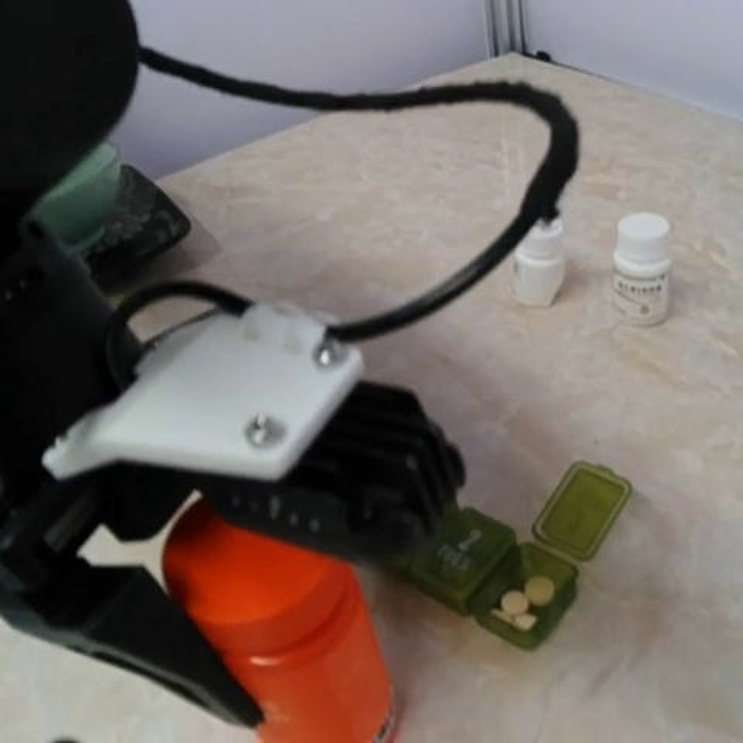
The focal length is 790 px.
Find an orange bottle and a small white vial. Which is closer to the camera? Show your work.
Orange bottle: at (279, 607), depth ≈ 20.0 cm
Small white vial: at (643, 254), depth ≈ 42.4 cm
Comparison: 20.0 < 42.4
Closer: orange bottle
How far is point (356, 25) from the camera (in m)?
0.814
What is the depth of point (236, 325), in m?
0.181
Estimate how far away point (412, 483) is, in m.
0.150
